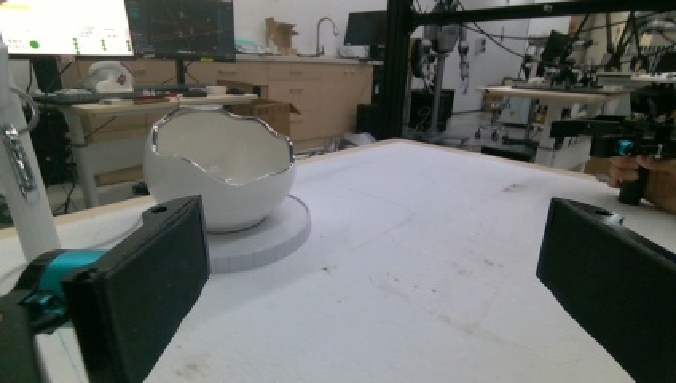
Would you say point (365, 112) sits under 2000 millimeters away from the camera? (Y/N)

N

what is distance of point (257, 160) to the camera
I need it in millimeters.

I'd say 368 millimeters.

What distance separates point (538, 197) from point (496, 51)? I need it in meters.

I get 3.868 meters.

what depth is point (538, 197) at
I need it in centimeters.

I'd say 48.9 centimeters.

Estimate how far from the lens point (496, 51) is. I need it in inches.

147.2 inches from the camera.

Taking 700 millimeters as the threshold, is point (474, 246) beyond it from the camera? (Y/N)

N

